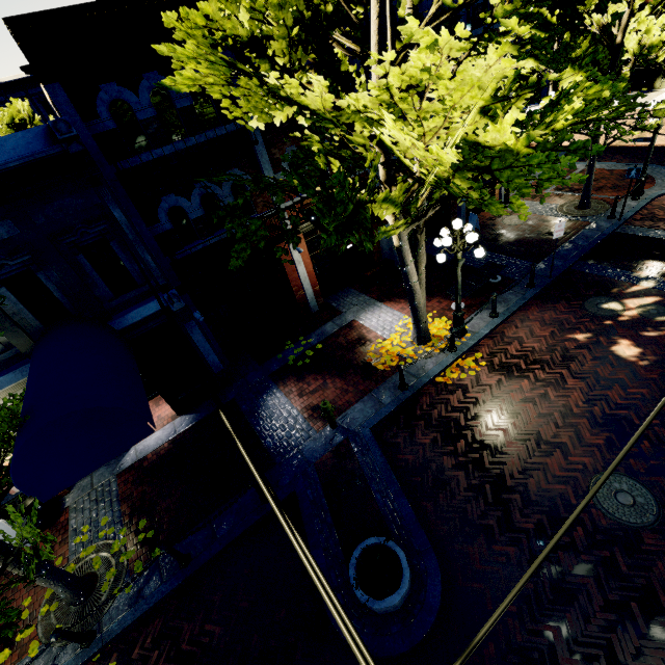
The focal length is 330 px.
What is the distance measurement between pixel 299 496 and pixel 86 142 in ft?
30.9

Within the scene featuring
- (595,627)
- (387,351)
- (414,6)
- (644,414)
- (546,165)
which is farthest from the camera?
(387,351)

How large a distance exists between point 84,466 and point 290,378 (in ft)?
19.2

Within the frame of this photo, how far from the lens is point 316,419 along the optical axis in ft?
30.2

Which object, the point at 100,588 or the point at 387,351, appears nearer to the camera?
the point at 100,588

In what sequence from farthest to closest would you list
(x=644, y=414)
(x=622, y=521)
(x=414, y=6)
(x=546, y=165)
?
1. (x=644, y=414)
2. (x=414, y=6)
3. (x=622, y=521)
4. (x=546, y=165)

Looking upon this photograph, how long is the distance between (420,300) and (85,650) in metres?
10.4

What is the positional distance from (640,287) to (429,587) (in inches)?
420

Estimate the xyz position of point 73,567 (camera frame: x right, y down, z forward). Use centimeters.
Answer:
(-591, 537, 758)

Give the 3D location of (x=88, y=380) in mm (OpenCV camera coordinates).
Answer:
(-4328, 858, 5906)

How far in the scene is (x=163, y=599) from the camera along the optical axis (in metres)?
6.72

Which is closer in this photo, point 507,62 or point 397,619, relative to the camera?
point 507,62

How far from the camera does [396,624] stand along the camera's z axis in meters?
5.51

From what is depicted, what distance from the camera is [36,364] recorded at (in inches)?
262

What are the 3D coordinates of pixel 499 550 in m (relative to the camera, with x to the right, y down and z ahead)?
(3.04, 3.97, 6.06)

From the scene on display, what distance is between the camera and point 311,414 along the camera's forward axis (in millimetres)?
9383

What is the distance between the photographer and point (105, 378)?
20.1 ft

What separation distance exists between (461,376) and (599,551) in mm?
4452

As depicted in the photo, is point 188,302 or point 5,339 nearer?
point 5,339

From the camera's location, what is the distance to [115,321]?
331 inches

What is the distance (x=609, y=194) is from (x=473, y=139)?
1463 cm

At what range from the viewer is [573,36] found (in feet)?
36.6

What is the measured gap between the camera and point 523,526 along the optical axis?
6250mm
